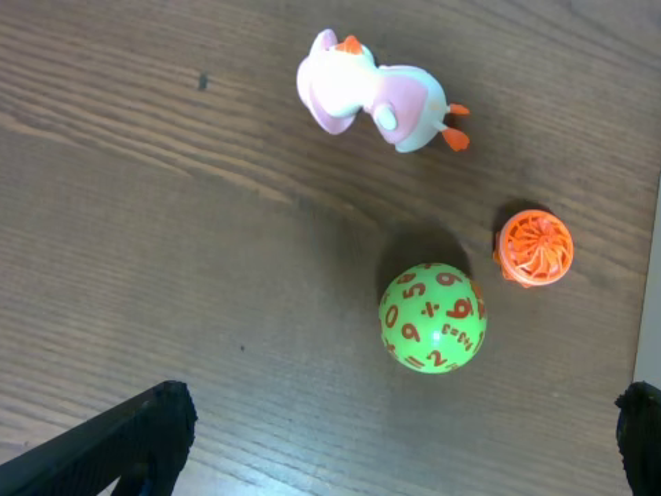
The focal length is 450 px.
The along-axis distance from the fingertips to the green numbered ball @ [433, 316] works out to 133 mm.
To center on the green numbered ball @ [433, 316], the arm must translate right.
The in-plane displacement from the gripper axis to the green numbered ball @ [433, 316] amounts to 19 mm to the right and 69 mm down.
